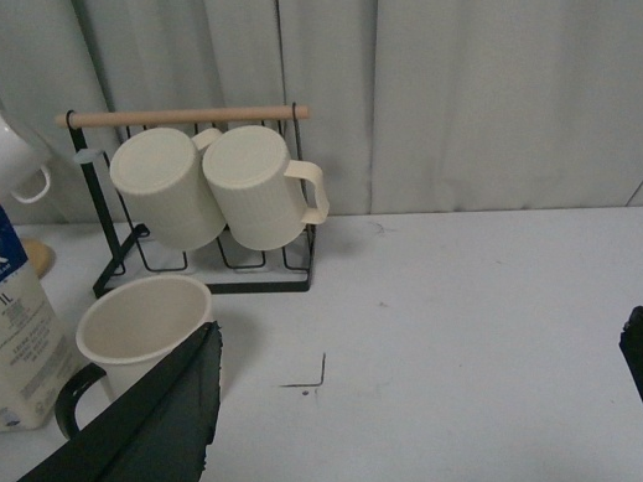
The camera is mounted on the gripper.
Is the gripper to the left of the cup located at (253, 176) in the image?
No
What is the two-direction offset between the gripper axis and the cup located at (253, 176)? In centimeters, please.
left by 10.1; down by 11.1
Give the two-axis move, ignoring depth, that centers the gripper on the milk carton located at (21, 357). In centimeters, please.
left by 25.7; down by 19.8
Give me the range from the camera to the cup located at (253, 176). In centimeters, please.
41.5
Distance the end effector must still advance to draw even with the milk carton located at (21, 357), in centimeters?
17.9
